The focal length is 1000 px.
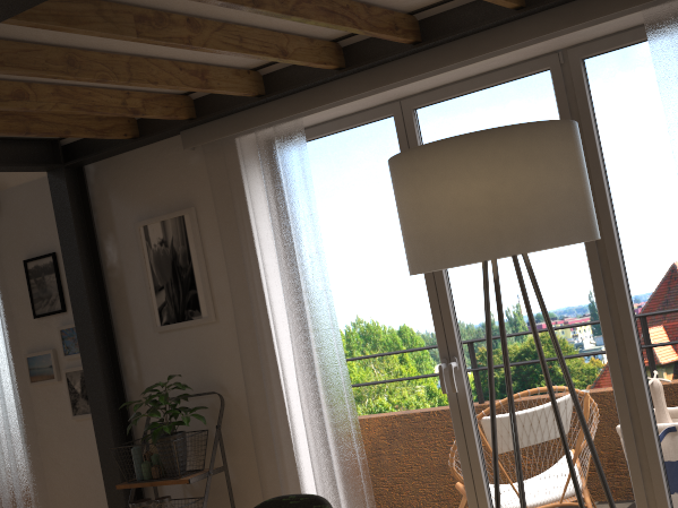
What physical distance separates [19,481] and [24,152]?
194cm

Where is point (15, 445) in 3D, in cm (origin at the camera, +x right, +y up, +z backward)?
(-184, -109, -590)

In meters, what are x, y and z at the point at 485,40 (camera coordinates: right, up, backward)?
(0.58, 0.85, -3.96)

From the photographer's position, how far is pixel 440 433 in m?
4.59

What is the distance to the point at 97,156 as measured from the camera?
5212 millimetres

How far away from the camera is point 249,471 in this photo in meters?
4.97

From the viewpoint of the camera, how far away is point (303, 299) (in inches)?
182

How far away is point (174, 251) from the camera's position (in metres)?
5.12

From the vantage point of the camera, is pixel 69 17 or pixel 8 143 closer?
pixel 69 17

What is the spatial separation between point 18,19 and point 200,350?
95.2 inches

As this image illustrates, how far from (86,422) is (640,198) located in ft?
10.8

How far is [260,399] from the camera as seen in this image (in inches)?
191

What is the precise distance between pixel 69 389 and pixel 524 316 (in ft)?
8.83

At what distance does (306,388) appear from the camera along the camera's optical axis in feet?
15.1

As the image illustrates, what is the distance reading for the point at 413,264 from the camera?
229 centimetres

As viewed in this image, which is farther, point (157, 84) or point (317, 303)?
point (317, 303)

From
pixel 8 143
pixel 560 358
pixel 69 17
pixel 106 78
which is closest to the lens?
pixel 560 358

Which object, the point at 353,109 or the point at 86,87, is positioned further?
the point at 353,109

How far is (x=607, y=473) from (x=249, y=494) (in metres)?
1.79

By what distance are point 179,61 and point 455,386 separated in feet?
6.00

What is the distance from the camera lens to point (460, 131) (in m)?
4.41

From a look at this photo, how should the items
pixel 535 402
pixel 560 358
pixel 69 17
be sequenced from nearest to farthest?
1. pixel 560 358
2. pixel 69 17
3. pixel 535 402

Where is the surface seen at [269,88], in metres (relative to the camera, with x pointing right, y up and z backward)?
(-0.31, 0.75, -4.57)
